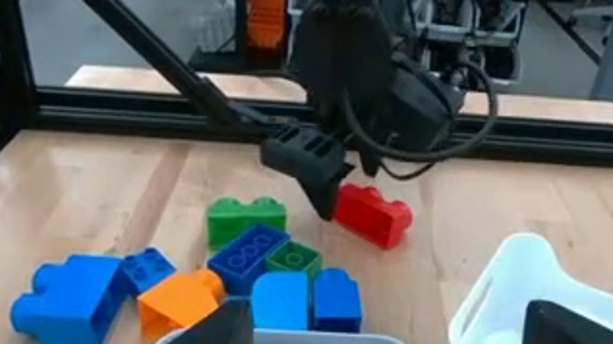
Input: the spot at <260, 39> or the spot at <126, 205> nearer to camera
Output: Going with the spot at <126, 205>.
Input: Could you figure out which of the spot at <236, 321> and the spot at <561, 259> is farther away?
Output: the spot at <561, 259>
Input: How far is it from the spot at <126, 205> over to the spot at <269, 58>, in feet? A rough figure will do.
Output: Somewhere around 7 ft.
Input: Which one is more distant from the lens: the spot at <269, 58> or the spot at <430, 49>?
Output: The spot at <269, 58> is more distant.
